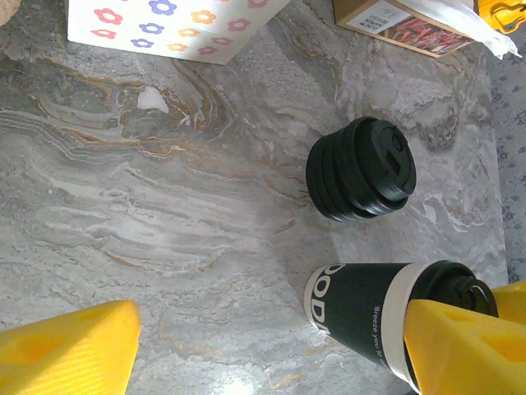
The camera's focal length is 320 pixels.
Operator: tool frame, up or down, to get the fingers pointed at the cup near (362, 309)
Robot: down
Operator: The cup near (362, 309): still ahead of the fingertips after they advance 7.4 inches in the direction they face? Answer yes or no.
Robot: no
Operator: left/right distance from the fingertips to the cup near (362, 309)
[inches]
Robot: 2.5 inches to the right
